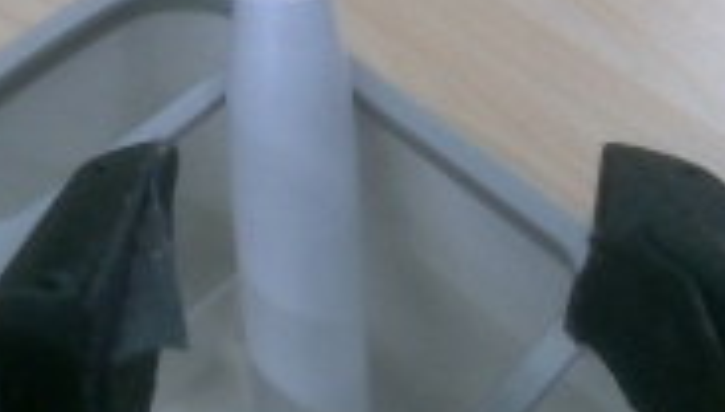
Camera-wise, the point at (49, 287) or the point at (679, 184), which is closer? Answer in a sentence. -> Of the point at (49, 287) and the point at (679, 184), the lower depth value goes to the point at (49, 287).
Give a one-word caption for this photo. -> Gripper
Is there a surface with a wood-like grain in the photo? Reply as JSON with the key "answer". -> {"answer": "yes"}
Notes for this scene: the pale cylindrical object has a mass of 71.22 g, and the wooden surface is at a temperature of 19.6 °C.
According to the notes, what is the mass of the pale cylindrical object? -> The pale cylindrical object has a mass of 71.22 g.
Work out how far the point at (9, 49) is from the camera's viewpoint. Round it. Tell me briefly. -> The depth at the point at (9, 49) is 16 cm.
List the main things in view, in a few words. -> Dark gripper fingers, pale tube, grey-rimmed container, wooden surface
